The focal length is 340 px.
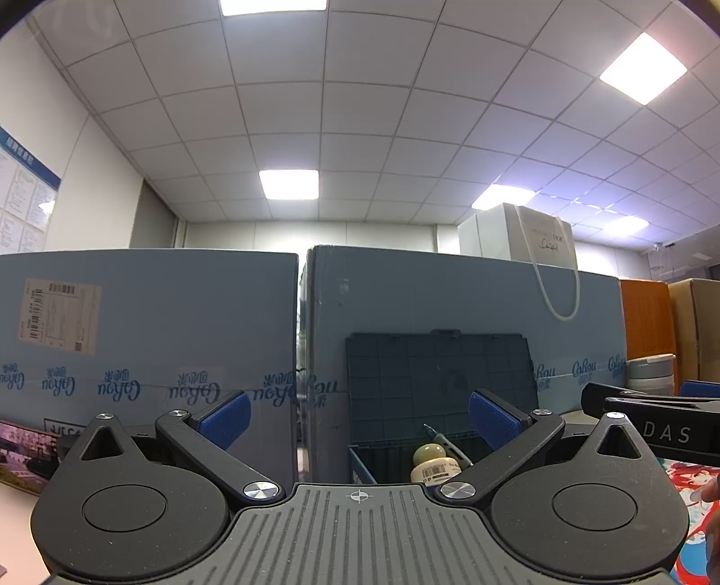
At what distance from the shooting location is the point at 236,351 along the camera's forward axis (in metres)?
0.308

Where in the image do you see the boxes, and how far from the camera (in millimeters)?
(149, 333), 287 millimeters

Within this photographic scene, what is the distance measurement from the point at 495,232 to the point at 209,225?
14.294ft

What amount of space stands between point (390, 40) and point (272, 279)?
1.967 m

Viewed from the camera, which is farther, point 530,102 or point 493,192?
point 493,192

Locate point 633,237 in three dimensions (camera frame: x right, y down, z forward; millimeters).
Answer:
(4465, -1220, 4097)

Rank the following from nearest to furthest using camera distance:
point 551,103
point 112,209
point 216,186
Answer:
point 551,103, point 112,209, point 216,186

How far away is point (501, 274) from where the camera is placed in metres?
0.359

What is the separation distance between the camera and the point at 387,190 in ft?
11.341

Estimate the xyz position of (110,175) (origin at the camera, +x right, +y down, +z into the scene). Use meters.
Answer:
(-2.222, -1.207, 2.181)

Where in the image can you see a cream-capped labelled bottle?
(433,464)

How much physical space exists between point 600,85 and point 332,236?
345.4 cm

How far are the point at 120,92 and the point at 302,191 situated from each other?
2.199m

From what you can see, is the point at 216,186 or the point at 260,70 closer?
the point at 260,70

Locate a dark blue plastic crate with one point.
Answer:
(360, 464)

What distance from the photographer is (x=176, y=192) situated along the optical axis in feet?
10.421

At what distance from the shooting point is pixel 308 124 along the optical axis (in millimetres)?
2323

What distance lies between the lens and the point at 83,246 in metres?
1.943

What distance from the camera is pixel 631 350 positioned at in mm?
439

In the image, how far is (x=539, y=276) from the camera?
370 mm
